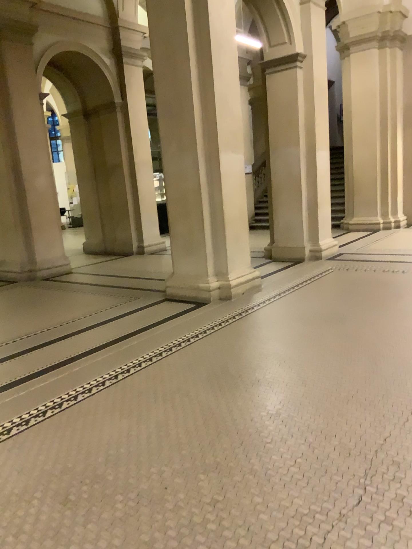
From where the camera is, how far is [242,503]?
1.99 meters

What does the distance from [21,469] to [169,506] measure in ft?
2.87

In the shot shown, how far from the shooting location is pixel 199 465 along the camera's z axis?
2.29 m

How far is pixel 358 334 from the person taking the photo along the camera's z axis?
394cm

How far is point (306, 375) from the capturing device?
322 cm

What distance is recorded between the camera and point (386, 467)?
2.15 m

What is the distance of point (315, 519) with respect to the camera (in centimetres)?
187

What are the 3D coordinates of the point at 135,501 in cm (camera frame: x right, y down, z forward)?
(-32, 106, 207)

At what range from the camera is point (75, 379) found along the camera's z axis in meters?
3.50

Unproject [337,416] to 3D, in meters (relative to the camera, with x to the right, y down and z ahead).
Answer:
(0.76, 0.85, 2.64)

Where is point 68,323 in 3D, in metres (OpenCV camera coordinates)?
(-1.49, 0.60, 4.98)

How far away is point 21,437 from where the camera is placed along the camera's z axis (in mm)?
2713

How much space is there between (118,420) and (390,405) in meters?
1.64

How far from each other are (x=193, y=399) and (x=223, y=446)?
61 centimetres

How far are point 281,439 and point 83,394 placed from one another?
1.49 m

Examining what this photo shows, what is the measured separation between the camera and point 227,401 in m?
2.94
